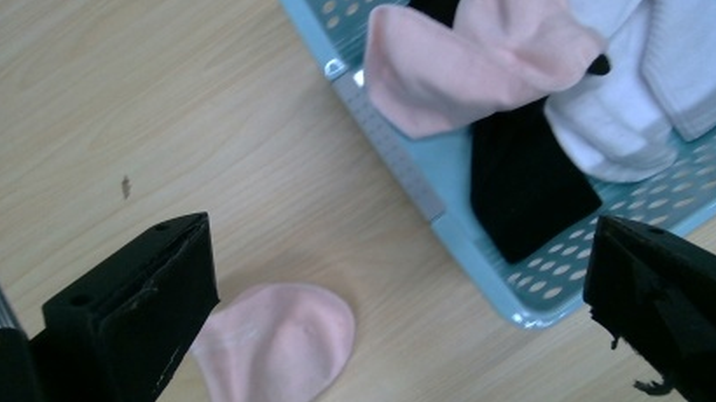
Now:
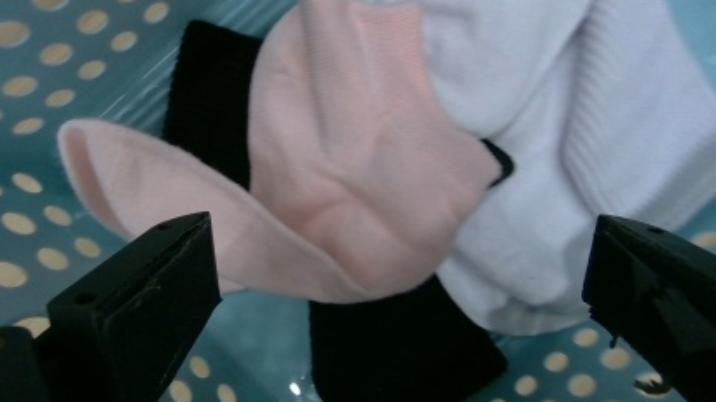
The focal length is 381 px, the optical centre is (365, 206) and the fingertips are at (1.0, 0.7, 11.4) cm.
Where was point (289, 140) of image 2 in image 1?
[482, 32]
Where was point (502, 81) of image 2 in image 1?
[607, 10]
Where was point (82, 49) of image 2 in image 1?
out of view
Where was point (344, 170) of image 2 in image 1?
[518, 43]
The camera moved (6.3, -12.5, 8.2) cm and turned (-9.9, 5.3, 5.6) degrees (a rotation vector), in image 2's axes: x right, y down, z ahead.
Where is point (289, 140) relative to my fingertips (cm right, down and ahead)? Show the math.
In image 1: (482, 32)
Lens distortion: small
Corrected for the turn = (482, 32) rotated by (9.9, -5.3, -5.6) degrees = (432, -60)
Shift in y = -60 - 140 = -200 px
Pixels from centre = -60 - 206 = -266 px
Depth = (focal length * move down - pixels from centre * move ahead) / shift = (381 * (-12.5) - (-266) * 8.2) / (-200) = (-4762.5 - (-2181.2)) / (-200) = -2581.3 / (-200) = 12.9 cm
Right of the camera = (x - centre x) * depth / focal length = (289 - 365) * 12.9 / 381 = -2.6 cm
Down from the camera = (y - centre y) * depth / focal length = (140 - 206) * 12.9 / 381 = -2.2 cm
Offset = (right, down, depth) - fingertips = (-2.6, -2.2, 12.9) - (1.0, 0.7, 11.4) = (-3.6, -2.9, 1.5) cm
Is that point where the fingertips would close? no
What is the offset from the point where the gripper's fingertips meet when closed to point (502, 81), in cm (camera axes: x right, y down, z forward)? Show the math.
In image 1: (607, 10)
Lens distortion: small
Corrected for the turn = (607, 10) rotated by (9.9, -5.3, -5.6) degrees = (560, -92)
Shift in y = -92 - 81 = -173 px
Pixels from centre = -92 - 206 = -298 px
Depth = (focal length * move down - pixels from centre * move ahead) / shift = (381 * (-12.5) - (-298) * 8.2) / (-173) = (-4762.5 - (-2443.6)) / (-173) = -2318.9 / (-173) = 13.4 cm
Right of the camera = (x - centre x) * depth / focal length = (502 - 365) * 13.4 / 381 = 4.8 cm
Down from the camera = (y - centre y) * depth / focal length = (81 - 206) * 13.4 / 381 = -4.4 cm
Offset = (right, down, depth) - fingertips = (4.8, -4.4, 13.4) - (1.0, 0.7, 11.4) = (3.8, -5.1, 2.0) cm
Is that point where the fingertips would close? no
